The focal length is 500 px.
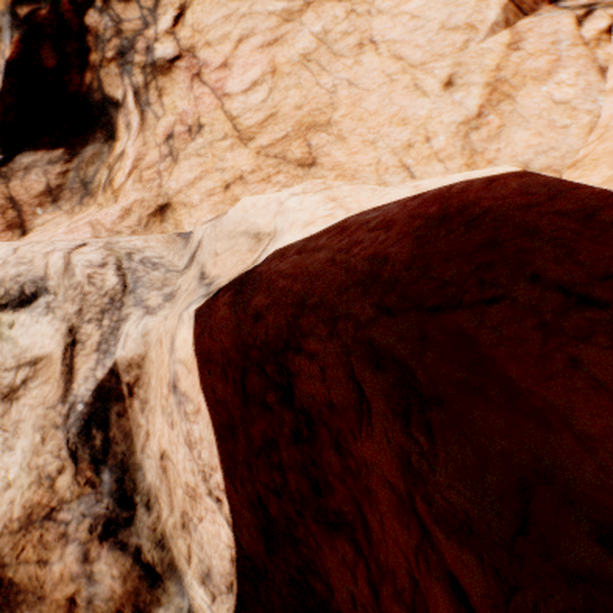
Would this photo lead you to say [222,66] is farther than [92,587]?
Yes

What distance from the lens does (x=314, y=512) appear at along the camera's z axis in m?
2.21

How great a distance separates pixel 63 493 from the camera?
369cm

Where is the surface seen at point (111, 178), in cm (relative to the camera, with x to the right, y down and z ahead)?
(-478, -314, 1158)

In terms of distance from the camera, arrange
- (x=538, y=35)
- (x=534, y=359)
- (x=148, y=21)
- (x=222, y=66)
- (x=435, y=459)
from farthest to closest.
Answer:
(x=148, y=21)
(x=222, y=66)
(x=538, y=35)
(x=534, y=359)
(x=435, y=459)

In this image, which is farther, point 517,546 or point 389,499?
point 389,499

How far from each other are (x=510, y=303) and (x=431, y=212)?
64 centimetres

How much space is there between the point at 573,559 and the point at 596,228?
1.16 metres

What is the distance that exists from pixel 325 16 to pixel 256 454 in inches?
468

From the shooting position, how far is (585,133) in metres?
8.47

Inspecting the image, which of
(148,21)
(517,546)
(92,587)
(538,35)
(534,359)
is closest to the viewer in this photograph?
(517,546)

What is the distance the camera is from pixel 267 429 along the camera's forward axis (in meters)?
2.41

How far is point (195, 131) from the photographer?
1078cm

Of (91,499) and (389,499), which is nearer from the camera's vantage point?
(389,499)

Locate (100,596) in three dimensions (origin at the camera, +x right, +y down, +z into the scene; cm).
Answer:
(-146, 201, 356)

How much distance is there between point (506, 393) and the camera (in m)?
1.51

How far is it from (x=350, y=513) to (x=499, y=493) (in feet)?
2.72

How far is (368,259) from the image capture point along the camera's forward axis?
2055mm

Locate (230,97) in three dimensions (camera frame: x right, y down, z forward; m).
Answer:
(-1.78, -4.82, 10.98)

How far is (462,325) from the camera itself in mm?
1659

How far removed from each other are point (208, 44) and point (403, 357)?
1224 cm

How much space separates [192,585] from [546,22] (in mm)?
11058

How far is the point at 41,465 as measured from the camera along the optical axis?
377 centimetres
